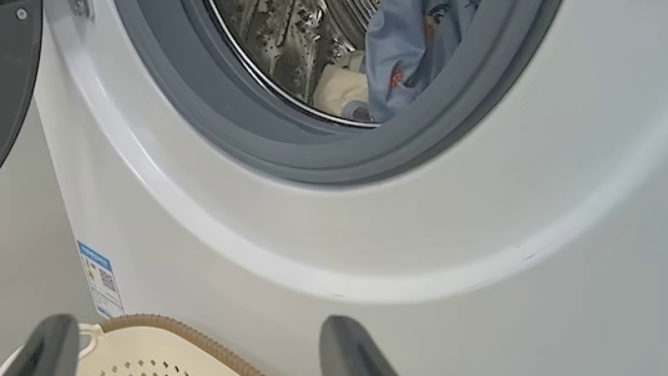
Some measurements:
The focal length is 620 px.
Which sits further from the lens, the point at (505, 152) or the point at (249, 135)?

The point at (249, 135), I'd say.

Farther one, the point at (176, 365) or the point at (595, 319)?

I'd go with the point at (176, 365).

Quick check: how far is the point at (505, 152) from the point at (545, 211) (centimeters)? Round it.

3cm or so.

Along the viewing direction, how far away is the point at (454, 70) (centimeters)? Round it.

Depth: 32cm.

